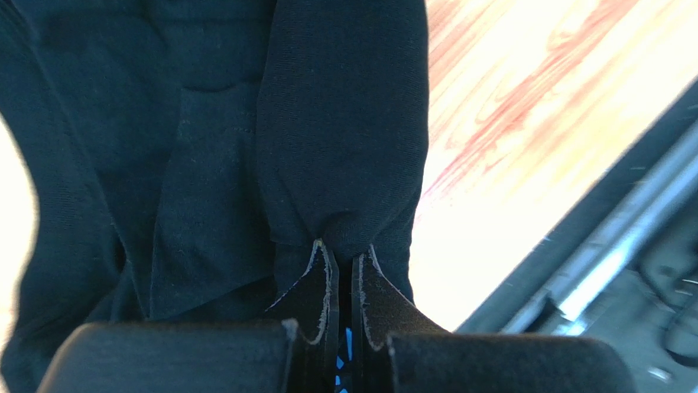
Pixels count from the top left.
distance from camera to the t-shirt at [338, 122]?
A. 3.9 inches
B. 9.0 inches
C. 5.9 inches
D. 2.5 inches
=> C
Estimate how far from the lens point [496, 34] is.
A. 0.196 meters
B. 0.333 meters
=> A
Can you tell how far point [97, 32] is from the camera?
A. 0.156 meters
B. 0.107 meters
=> A
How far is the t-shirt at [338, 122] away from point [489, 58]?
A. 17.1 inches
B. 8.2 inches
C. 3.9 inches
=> C
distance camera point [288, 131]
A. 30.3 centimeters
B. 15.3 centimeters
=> B
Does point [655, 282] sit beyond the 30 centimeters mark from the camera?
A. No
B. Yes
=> A
